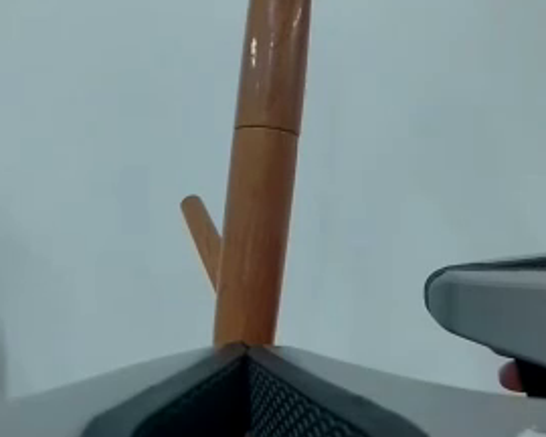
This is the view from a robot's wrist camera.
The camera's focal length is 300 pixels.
depth at pixel 496,25 (inches) = 26
depth at pixel 108,120 (inches) = 29
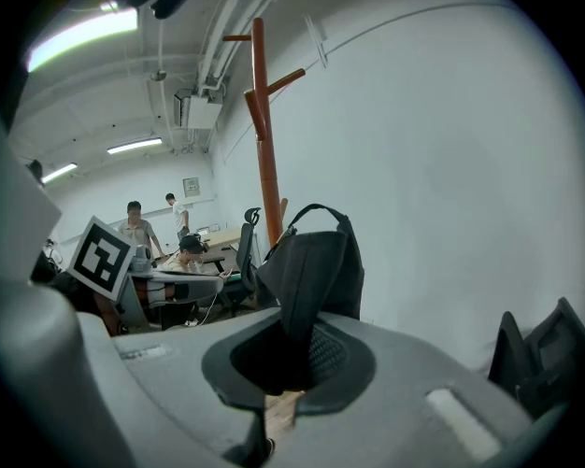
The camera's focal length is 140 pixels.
depth at pixel 370,238 (inches) = 28
depth at pixel 371,246 (inches) = 28
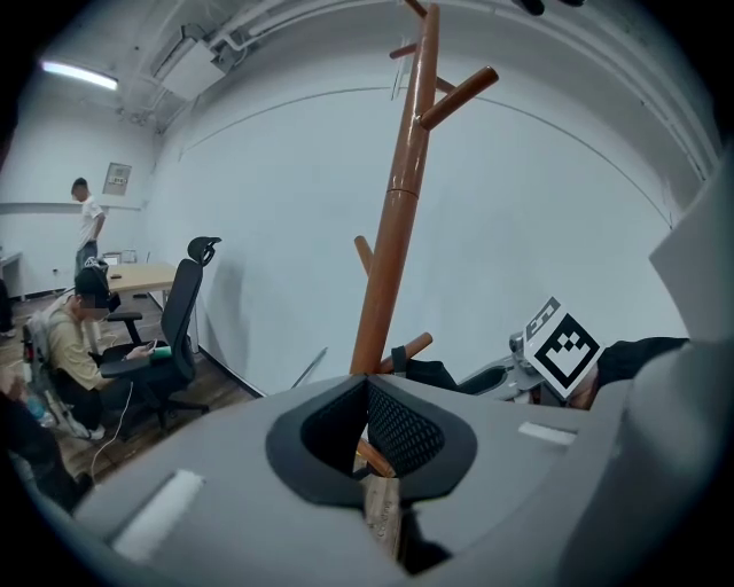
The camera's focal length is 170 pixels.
depth at pixel 451,361 (inches) = 28
depth at pixel 412,257 (inches) = 28
